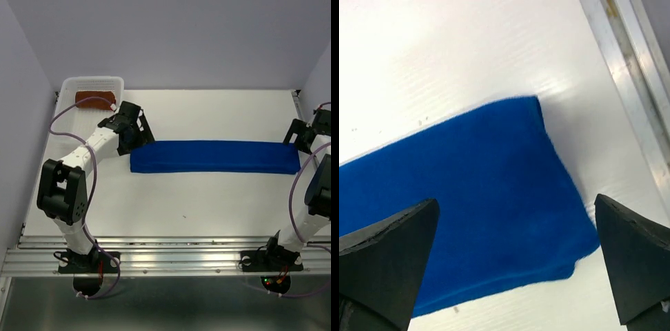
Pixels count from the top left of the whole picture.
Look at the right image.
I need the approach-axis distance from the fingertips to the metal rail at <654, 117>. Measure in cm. 8.1 cm
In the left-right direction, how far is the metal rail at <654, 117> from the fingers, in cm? Right 10.5 cm
